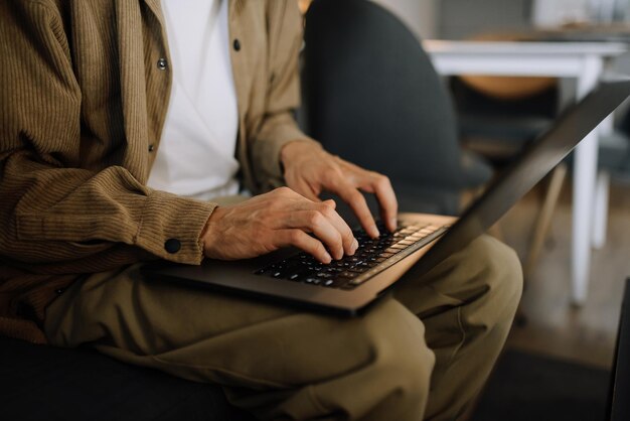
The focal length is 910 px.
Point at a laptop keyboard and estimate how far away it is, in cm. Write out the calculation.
Location: (357, 262)
Opposite edges: (257, 274), (444, 230)
Apparent span = sqrt((444 - 257)**2 + (274 - 230)**2) = 192 px
Actual span ~ 25.3 cm
Distance from the camera = focal length * actual span / apparent span = 910 * 25.3 / 192 = 119.9 cm
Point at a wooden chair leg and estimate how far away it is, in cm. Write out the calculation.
Location: (544, 218)
Opposite edges: (525, 277), (563, 162)
Apparent span = sqrt((563 - 525)**2 + (277 - 162)**2) = 121 px
Actual span ~ 33.7 cm
Distance from the camera = focal length * actual span / apparent span = 910 * 33.7 / 121 = 253.4 cm
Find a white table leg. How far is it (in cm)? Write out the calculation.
Location: (583, 191)
Opposite edges: (577, 304), (591, 56)
Apparent span = sqrt((591 - 577)**2 + (304 - 56)**2) = 248 px
Actual span ~ 61.1 cm
Distance from the camera = focal length * actual span / apparent span = 910 * 61.1 / 248 = 224.2 cm
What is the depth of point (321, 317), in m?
1.117
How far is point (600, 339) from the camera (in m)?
2.115
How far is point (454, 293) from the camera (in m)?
1.270
